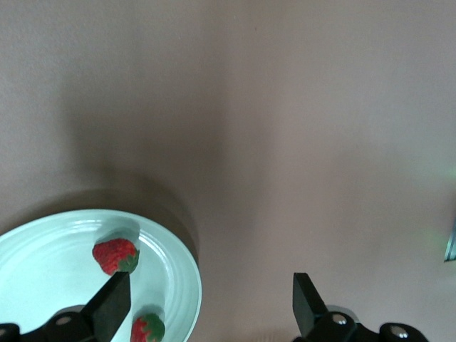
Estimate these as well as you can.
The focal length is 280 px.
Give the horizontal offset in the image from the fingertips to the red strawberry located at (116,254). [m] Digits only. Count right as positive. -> -0.085
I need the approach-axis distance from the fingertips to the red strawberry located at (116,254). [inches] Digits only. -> 2.5
